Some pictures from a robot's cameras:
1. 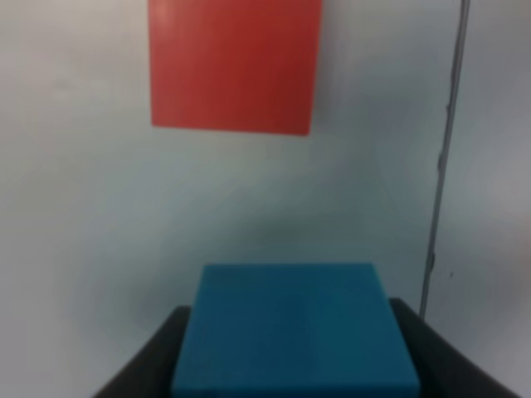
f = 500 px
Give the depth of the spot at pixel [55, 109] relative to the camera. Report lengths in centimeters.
About 16.0 cm from the camera.
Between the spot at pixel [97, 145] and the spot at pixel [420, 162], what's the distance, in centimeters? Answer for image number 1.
I'd say 11.3 cm.
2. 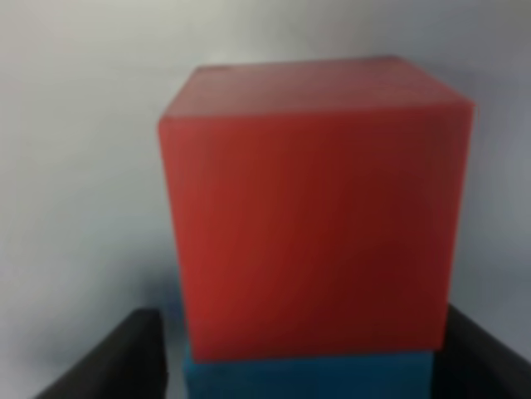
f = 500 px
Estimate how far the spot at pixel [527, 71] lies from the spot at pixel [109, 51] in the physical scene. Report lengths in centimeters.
Around 8.8 cm.
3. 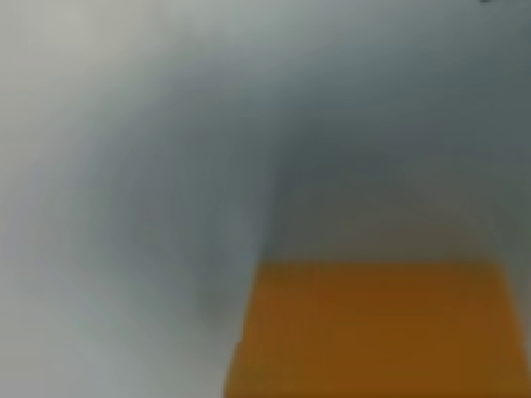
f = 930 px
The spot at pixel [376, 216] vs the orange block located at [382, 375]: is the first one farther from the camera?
yes
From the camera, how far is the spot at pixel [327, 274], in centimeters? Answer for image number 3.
Maybe 15.1 cm.
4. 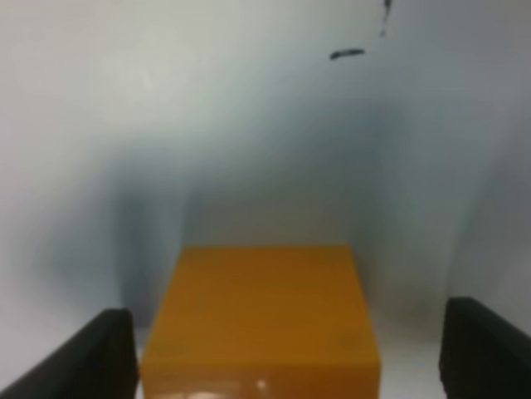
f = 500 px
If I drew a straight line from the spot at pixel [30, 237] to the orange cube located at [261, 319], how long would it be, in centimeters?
Close to 6.0 cm.
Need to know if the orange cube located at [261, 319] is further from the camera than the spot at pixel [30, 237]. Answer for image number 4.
no
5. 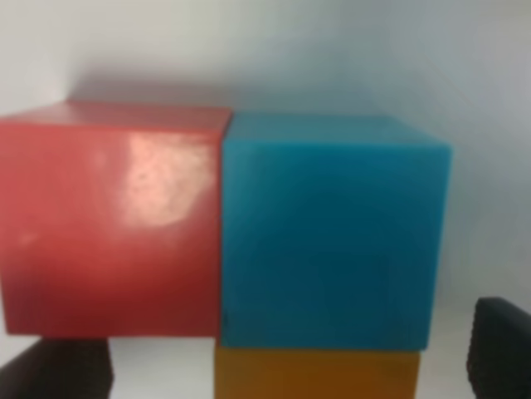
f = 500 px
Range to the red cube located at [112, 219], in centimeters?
Looks like 9.5 cm.
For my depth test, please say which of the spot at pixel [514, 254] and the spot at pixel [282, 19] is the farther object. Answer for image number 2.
Probably the spot at pixel [514, 254].
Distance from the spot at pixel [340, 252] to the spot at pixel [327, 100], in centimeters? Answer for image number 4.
They're about 3.5 cm apart.
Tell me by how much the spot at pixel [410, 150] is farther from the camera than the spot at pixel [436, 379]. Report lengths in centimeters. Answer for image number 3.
2.7 cm farther.
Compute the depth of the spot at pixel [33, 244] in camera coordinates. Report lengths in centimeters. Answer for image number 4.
Roughly 11.7 cm.
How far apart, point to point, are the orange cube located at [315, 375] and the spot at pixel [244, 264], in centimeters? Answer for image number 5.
Just about 3.0 cm.
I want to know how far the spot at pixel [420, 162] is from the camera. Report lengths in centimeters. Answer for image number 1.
Depth: 18.1 cm.
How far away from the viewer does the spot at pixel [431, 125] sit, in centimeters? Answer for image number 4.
Around 10.6 cm.
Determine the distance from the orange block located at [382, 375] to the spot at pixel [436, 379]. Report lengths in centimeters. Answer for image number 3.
approx 0.7 cm
